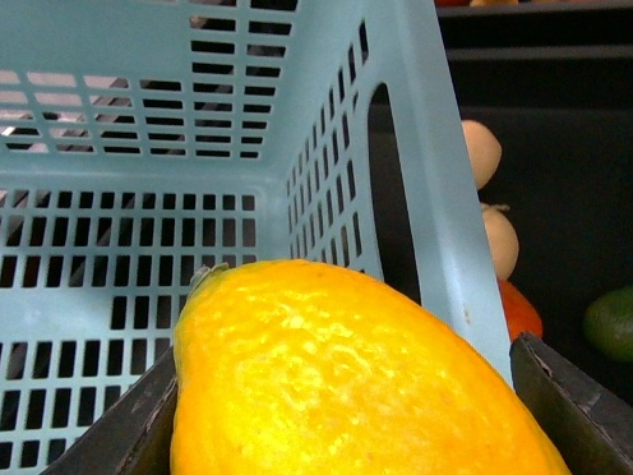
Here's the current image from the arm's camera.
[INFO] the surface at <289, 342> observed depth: 7.2 centimeters
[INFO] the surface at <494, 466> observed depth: 6.2 centimeters
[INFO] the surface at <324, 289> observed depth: 7.9 centimeters
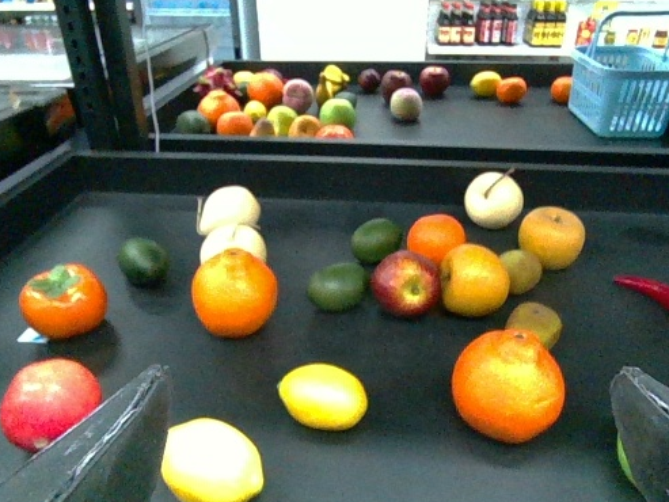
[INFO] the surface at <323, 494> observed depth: 45.2 centimeters
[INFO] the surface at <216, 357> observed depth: 61.8 centimeters
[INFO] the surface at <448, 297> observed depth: 65.5 centimeters
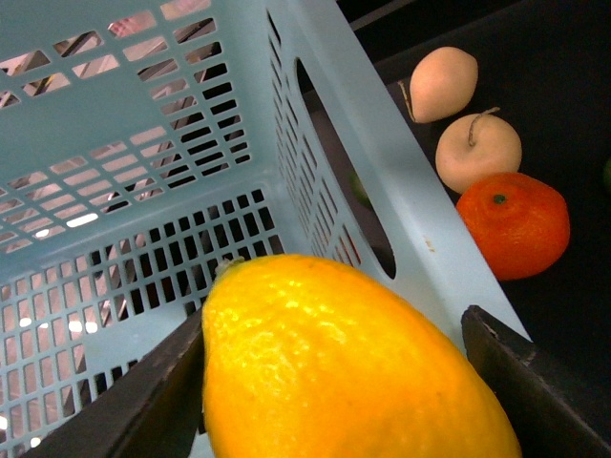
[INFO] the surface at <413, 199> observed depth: 11.8 centimeters
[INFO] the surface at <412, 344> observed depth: 7.0 centimeters
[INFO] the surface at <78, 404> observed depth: 28.3 centimeters
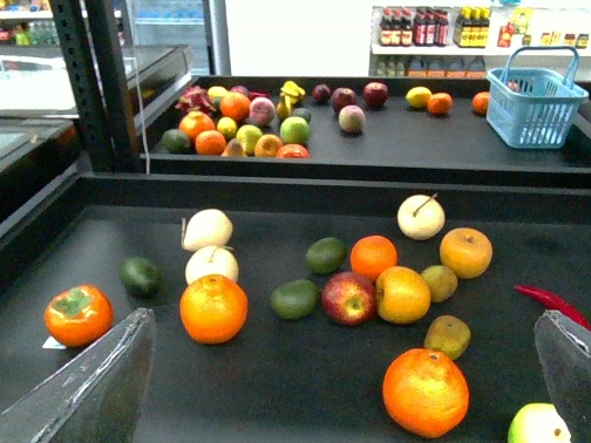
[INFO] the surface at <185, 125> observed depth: 126.6 centimeters
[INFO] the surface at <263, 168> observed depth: 104.8 centimeters
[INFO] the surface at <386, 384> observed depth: 54.6 centimeters
